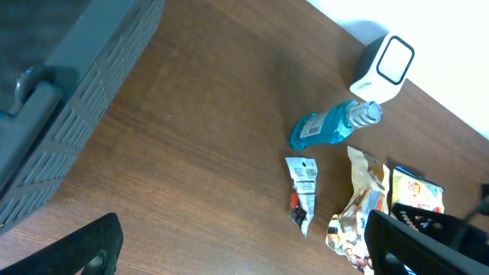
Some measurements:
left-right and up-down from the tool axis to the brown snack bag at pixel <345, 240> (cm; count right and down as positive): [18, 29]
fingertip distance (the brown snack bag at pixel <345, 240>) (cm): 42
